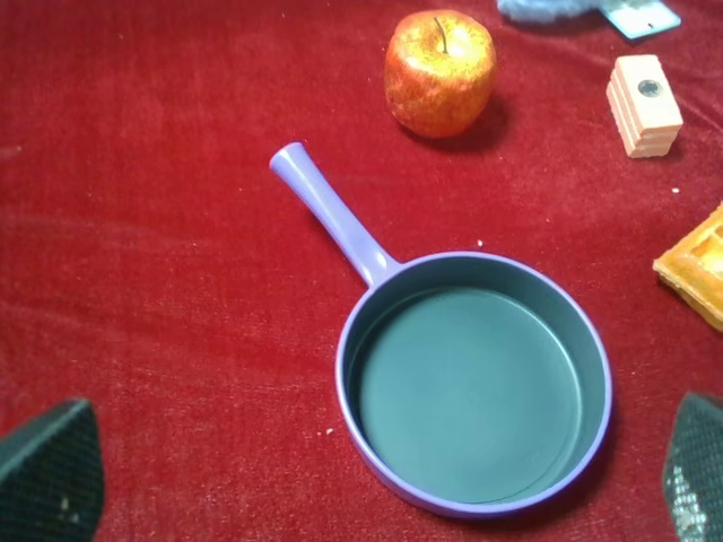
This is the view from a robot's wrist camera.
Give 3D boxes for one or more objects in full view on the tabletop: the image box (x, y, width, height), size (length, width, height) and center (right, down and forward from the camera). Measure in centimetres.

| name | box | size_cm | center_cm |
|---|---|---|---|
| purple toy frying pan | [270, 142, 342, 376] | [21.9, 14.2, 5.5] | [4.8, 2.4, 38.7] |
| red yellow apple | [384, 10, 113, 128] | [6.8, 6.0, 6.7] | [5.0, -12.4, 46.2] |

